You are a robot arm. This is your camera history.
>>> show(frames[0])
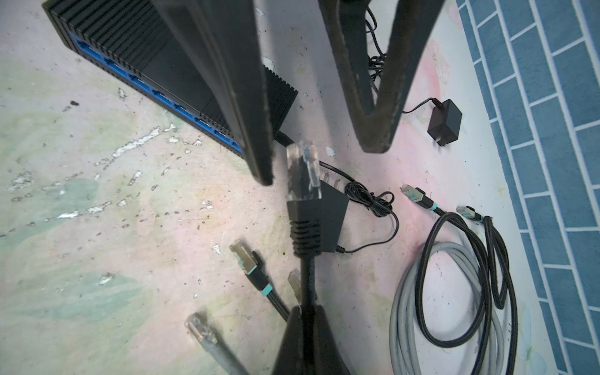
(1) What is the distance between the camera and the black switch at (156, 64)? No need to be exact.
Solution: Roughly 5 inches.
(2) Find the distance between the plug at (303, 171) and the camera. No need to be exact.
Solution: Roughly 3 inches.
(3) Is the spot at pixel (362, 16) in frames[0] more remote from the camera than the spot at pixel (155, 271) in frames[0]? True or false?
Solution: False.
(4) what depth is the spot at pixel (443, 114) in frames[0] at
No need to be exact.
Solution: Roughly 12 inches.
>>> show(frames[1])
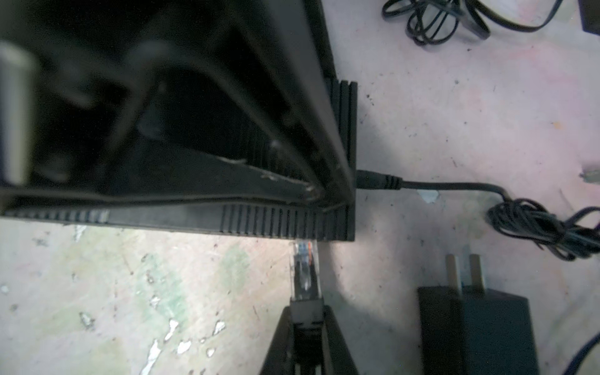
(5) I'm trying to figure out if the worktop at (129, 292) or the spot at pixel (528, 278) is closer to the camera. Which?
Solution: The worktop at (129, 292).
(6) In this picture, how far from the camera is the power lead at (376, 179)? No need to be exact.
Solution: Roughly 4 inches.
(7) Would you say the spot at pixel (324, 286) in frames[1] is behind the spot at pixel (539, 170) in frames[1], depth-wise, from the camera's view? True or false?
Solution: False.
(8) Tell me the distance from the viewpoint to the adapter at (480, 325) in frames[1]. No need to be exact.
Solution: Roughly 3 inches.
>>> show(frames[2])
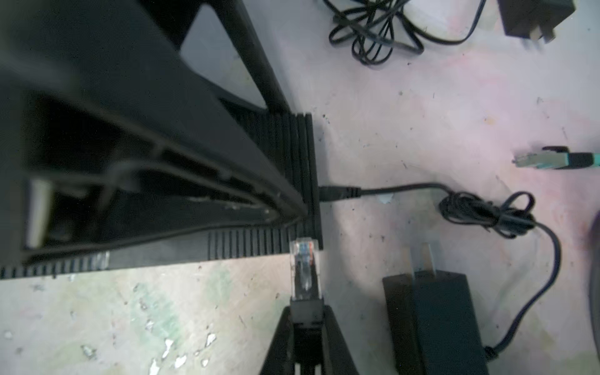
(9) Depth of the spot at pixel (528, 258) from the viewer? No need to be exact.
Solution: Roughly 6 inches.
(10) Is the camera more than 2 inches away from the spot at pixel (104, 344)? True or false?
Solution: True.
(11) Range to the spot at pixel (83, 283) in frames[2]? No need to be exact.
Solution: Roughly 4 inches.
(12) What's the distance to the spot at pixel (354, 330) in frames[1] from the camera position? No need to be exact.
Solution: Roughly 4 inches.
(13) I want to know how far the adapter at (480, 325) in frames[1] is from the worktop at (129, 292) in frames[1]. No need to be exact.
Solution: Roughly 6 inches.
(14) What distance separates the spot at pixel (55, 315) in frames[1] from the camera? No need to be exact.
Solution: Roughly 3 inches.
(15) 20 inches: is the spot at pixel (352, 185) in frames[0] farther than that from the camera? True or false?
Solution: False.
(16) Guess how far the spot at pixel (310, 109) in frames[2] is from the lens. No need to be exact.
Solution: Roughly 6 inches.
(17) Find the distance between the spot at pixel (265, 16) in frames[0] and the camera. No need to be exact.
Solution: Roughly 8 inches.
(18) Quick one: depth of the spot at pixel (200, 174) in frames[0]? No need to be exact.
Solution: Roughly 6 inches.
